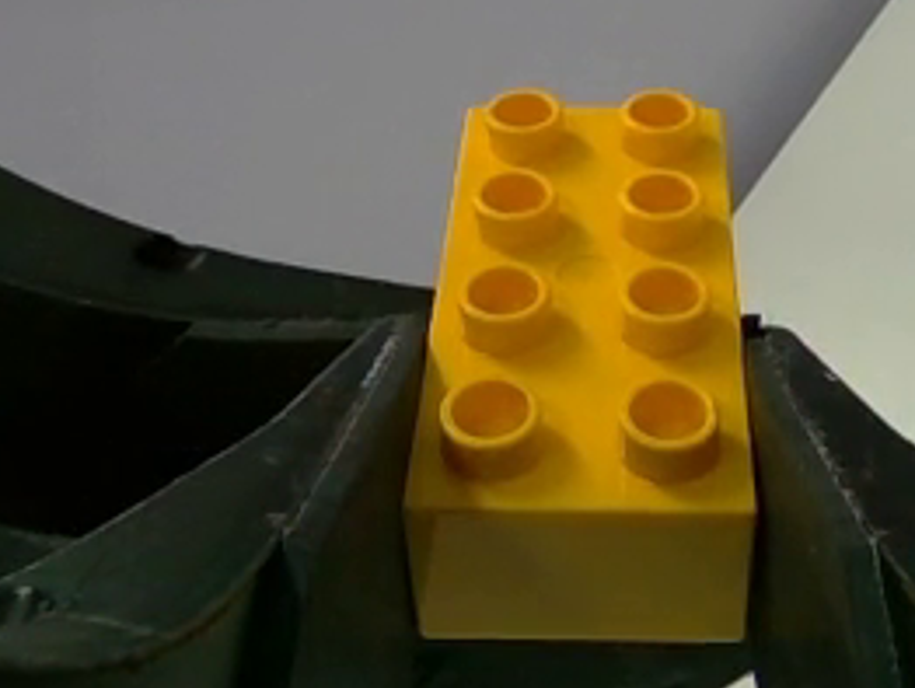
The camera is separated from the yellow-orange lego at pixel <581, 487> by 12.1 cm.
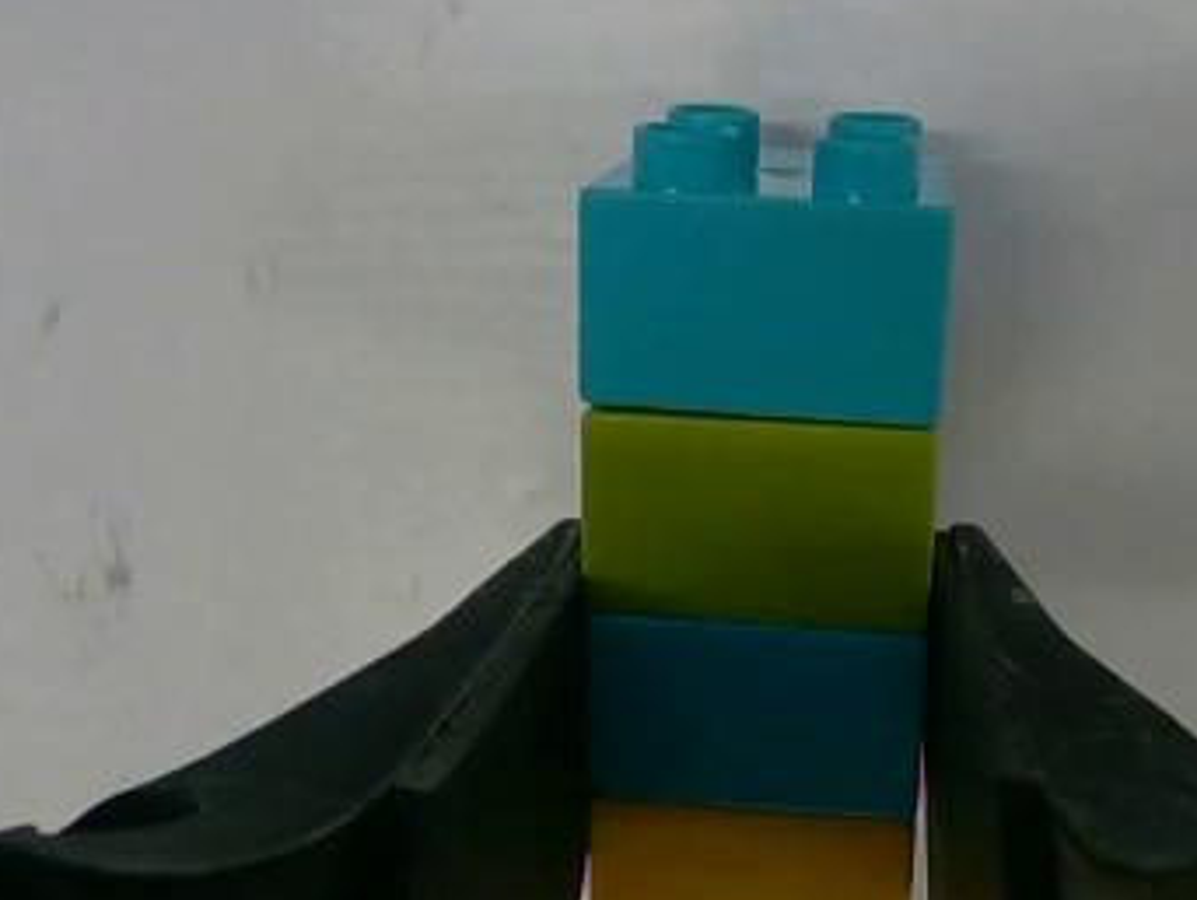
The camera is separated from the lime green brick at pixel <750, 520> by 11.9 cm.
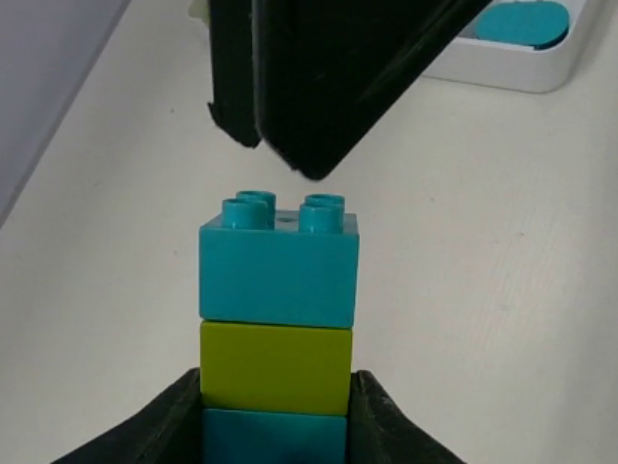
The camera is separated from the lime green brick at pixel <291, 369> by 11.9 cm.
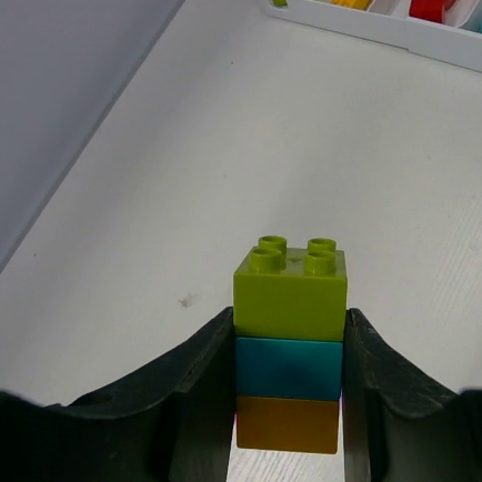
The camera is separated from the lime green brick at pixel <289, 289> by 11.8 cm.
